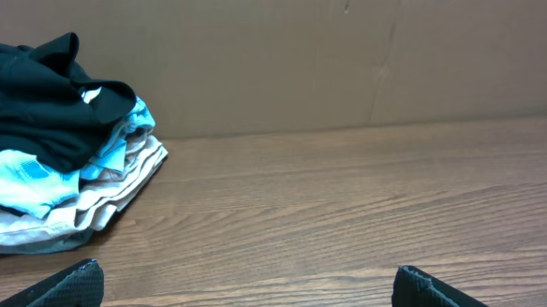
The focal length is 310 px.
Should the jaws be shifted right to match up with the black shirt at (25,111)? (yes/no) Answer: no
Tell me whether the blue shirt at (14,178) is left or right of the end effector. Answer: left
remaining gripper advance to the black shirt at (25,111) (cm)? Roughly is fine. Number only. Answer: 23
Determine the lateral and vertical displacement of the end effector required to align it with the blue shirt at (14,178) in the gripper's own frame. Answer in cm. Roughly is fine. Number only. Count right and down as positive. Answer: -23, 7
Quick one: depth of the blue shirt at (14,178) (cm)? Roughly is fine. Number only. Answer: 29
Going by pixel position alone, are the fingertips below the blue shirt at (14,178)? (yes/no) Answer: yes
